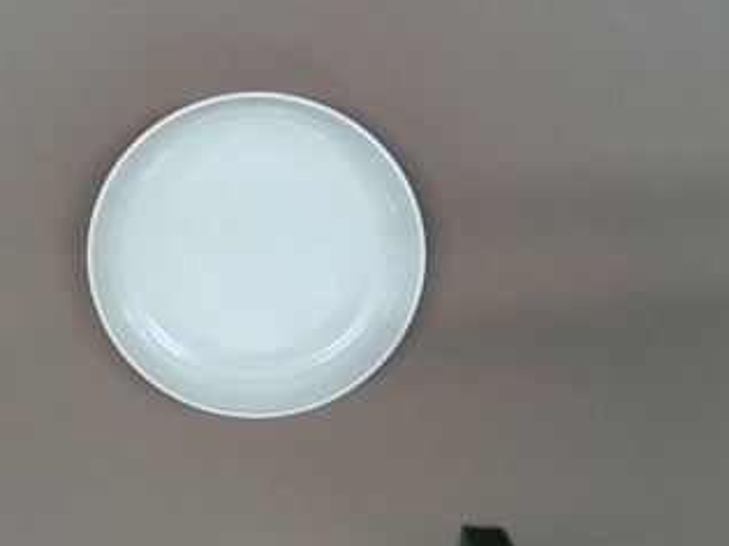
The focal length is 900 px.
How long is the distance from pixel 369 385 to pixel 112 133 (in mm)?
225

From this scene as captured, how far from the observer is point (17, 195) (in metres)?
0.52

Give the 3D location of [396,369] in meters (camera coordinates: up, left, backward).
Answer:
(-0.060, -0.019, -0.579)

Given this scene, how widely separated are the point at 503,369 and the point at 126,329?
0.24m

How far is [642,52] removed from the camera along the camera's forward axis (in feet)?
1.77

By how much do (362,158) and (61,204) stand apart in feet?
0.60

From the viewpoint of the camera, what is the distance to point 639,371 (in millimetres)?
597

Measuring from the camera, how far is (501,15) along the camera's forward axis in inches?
20.57

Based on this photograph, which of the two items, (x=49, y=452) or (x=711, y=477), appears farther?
(x=711, y=477)

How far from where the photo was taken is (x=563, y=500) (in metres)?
0.62

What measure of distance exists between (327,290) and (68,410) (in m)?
0.18

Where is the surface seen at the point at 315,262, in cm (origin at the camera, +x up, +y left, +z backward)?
(0.7, 3.1, -54.8)

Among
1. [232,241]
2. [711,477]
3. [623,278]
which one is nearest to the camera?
[232,241]

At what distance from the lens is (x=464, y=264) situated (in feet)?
1.85

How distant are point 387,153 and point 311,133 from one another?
0.05 meters

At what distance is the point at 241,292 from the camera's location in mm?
549

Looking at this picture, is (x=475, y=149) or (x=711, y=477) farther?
(x=711, y=477)

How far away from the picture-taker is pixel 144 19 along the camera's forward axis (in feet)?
1.64

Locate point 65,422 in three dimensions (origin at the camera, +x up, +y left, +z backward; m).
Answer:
(-0.096, 0.192, -0.565)

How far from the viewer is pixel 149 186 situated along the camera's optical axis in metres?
0.52

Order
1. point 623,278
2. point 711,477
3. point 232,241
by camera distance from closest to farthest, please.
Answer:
point 232,241, point 623,278, point 711,477

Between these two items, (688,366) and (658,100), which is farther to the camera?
(688,366)

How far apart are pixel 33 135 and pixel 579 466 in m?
0.41
